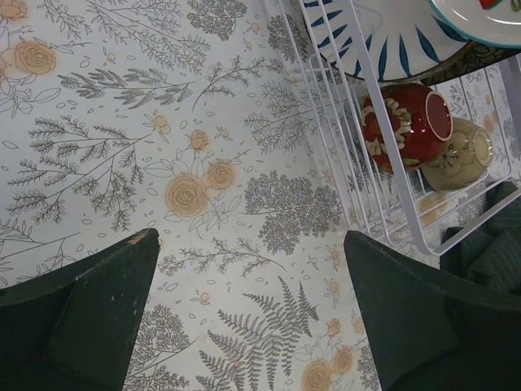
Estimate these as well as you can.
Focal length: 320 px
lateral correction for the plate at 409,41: Right.
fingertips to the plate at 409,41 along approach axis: 10 inches.
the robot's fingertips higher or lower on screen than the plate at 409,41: Lower.
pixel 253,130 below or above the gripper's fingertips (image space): Above.
